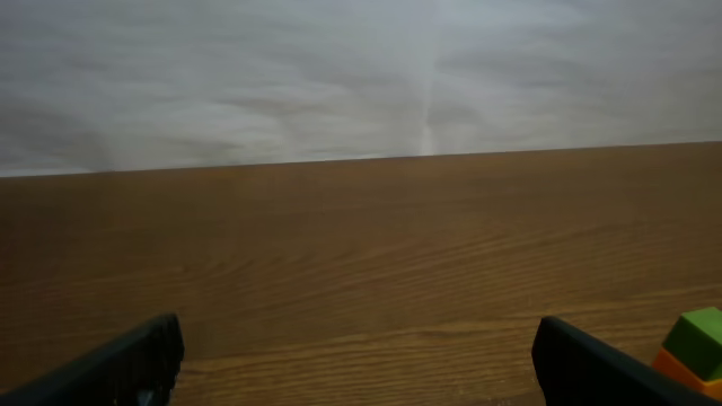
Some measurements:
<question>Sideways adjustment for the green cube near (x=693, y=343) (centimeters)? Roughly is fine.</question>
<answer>19 centimeters right</answer>
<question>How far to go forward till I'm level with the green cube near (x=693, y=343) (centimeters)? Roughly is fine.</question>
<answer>9 centimeters</answer>
